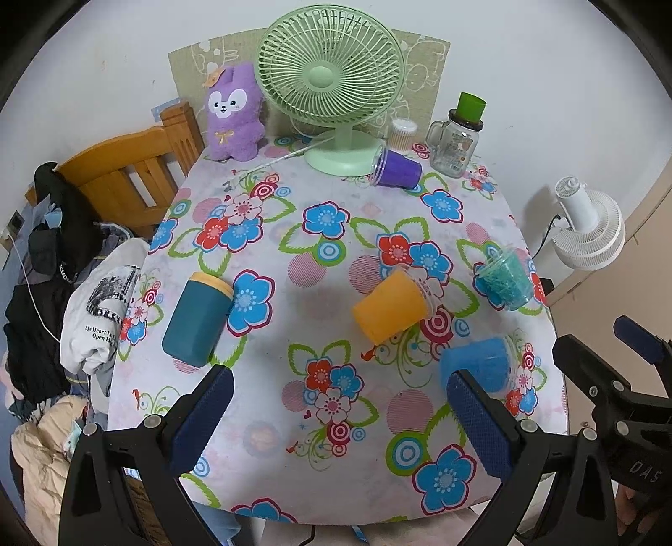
(1) What is the distance between the floral tablecloth at (294, 235) and the purple cup at (396, 168), measured point to point?
Solution: About 213 mm.
(2) Give me the depth of the blue cup at (478, 363).
Solution: About 248 mm.
(3) how far away is the teal glitter cup at (505, 279) from the camera in this shot
Solution: About 312 mm.
(4) need distance the surface at (199, 128) to the green fan at (332, 84)
Solution: About 428 mm.
(5) How much is the distance from the teal glitter cup at (505, 279) to the blue cup at (478, 363)?
Solution: About 143 mm.
(6) For this image, determine the depth of the floral tablecloth at (294, 235).
Solution: About 393 mm.
(7) What's farther from the viewpoint: the purple cup at (396, 168) or the dark teal canister at (195, 321)?
Solution: The purple cup.
